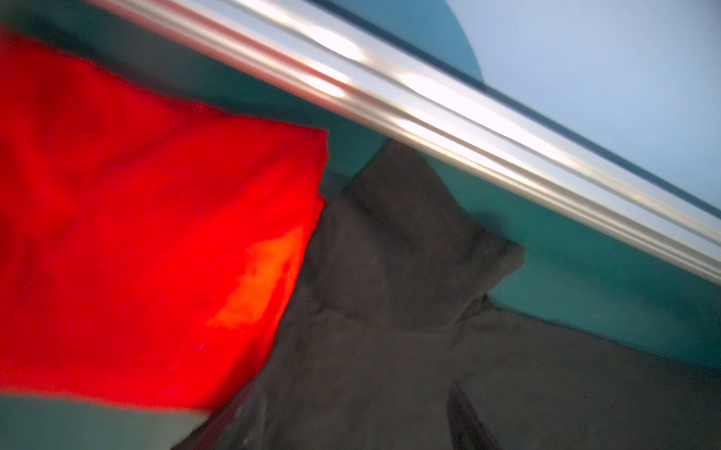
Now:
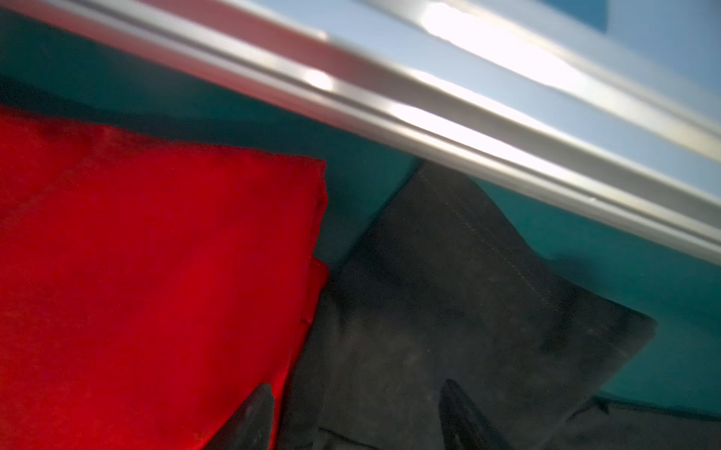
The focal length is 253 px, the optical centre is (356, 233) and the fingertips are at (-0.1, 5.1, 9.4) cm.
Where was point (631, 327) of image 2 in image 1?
[509, 251]
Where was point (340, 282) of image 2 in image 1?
[332, 210]
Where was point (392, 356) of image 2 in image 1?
[363, 258]
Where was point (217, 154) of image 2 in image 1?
[263, 125]
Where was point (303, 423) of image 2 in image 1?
[305, 295]
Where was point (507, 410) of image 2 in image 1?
[433, 300]
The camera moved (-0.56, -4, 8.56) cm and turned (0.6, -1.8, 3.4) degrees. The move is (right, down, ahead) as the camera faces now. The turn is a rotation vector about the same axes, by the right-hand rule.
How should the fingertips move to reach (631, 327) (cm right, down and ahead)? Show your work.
Match in image 1: (509, 251)
Lens distortion: small
With the camera's turn undone = (509, 251) rotated by (-0.6, 1.8, -3.4) degrees = (521, 245)
Parallax in x = 521 − 631 = -110 px
Pixels from centre = 521 − 356 = 165 px
Depth = (focal length × move right − pixels from centre × move ahead) ÷ parallax = (253 × (-0.56) − 165 × 8.56) ÷ (-110) = (-141.68 − 1412.4) ÷ (-110) = -1554.08 ÷ (-110) = 14.1 cm
Right of the camera ≈ 15.4 cm
Down from the camera ≈ 4.9 cm
Offset = (right, down, depth) − fingertips = (15.4, 4.9, 14.1) − (-0.1, 5.1, 9.4) = (15.5, -0.2, 4.7) cm
Is that point where the fingertips would close? no
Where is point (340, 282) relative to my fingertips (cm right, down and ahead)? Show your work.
Match in image 1: (332, 210)
Lens distortion: small, but non-square pixels can throw off triangulation
Depth by eye ≈ 13.7 cm
Right of the camera ≈ -0.9 cm
Down from the camera ≈ 2.5 cm
Offset = (right, down, depth) − fingertips = (-0.9, 2.5, 13.7) − (-0.1, 5.1, 9.4) = (-0.8, -2.6, 4.3) cm
Is that point where the fingertips would close? no
